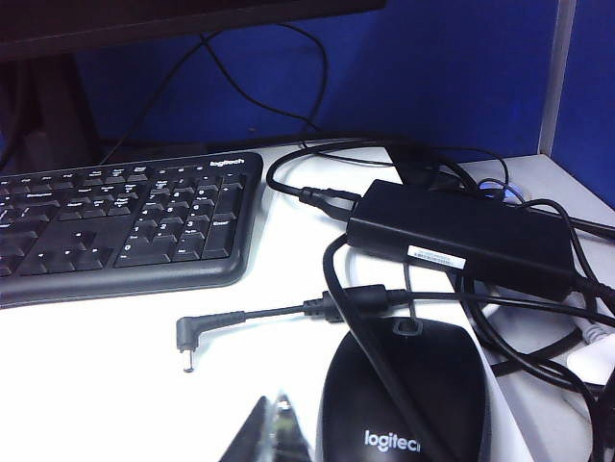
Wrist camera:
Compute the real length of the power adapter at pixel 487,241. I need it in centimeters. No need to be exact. ~13 cm
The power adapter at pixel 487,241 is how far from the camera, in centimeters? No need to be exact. ~26 cm
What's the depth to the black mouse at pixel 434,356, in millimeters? ~174 mm
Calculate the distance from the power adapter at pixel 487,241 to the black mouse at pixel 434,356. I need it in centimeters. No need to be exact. ~11 cm
